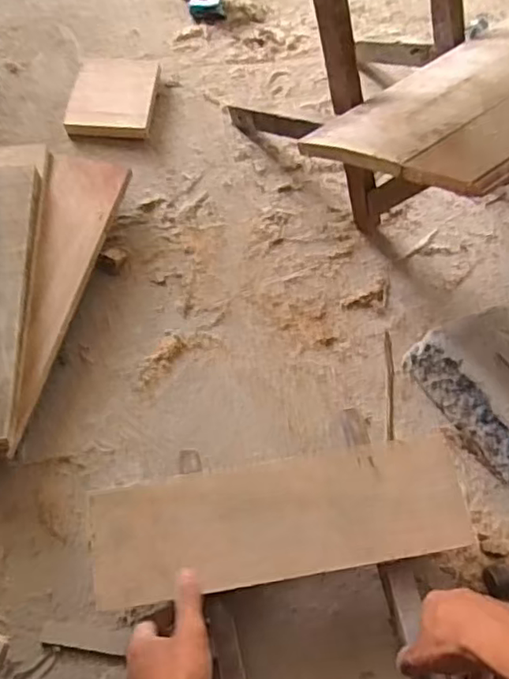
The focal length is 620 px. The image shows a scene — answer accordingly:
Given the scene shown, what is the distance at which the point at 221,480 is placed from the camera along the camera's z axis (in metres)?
0.582

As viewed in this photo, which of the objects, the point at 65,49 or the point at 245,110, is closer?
the point at 245,110

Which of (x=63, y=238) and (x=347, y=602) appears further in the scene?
(x=63, y=238)

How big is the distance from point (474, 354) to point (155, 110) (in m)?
0.542

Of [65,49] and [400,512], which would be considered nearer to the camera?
[400,512]

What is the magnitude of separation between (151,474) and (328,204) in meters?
0.417

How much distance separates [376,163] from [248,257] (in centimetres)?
23.9

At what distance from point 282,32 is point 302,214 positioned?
32.9cm

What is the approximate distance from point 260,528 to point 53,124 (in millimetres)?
621

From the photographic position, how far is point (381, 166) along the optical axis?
22.65 inches

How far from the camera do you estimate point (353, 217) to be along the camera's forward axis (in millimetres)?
806

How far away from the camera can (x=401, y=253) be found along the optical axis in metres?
0.792

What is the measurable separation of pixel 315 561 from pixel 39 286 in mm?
428

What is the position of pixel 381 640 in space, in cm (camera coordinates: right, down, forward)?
(12.5, 29.5, 58.8)

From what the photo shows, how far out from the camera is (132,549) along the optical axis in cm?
54.7

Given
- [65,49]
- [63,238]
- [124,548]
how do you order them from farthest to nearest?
[65,49] > [63,238] > [124,548]

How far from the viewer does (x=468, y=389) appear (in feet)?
2.154

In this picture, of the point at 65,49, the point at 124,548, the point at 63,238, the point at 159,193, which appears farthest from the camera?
the point at 65,49

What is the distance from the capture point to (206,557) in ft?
1.817

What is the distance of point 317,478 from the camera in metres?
0.593

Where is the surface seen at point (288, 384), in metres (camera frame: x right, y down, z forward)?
(0.039, 0.053, 0.708)

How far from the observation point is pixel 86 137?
0.850m

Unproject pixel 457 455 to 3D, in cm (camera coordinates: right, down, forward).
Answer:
(22.1, 12.6, 67.2)
